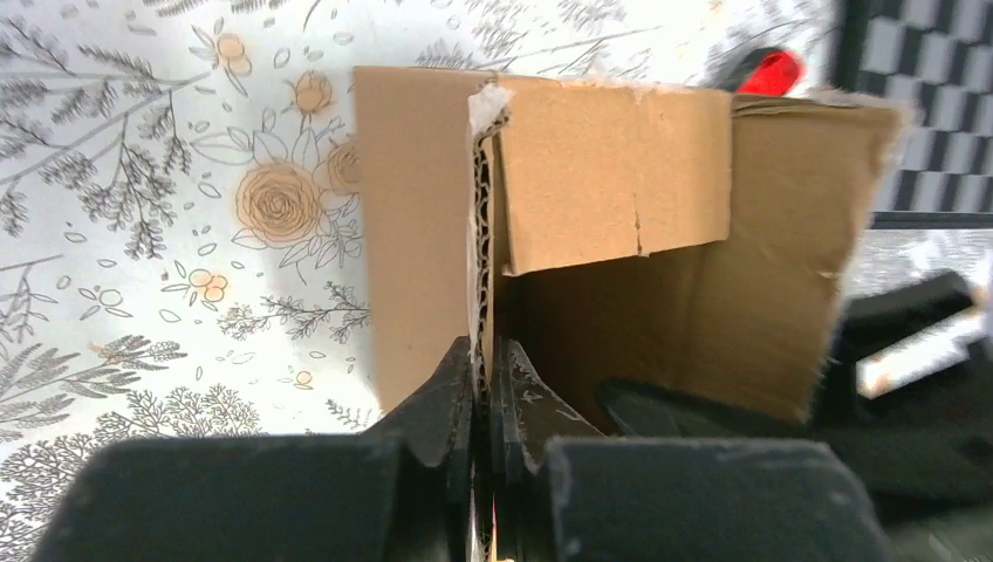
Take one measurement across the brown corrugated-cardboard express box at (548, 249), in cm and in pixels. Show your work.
Real size ~ 19.3 cm
Edge pixels: (367, 237), (843, 270)
Size in pixels = sqrt((843 - 367)**2 + (270 - 237)**2) = 477 px
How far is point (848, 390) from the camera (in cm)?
20.5
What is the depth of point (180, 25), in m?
0.22
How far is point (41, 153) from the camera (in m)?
0.21
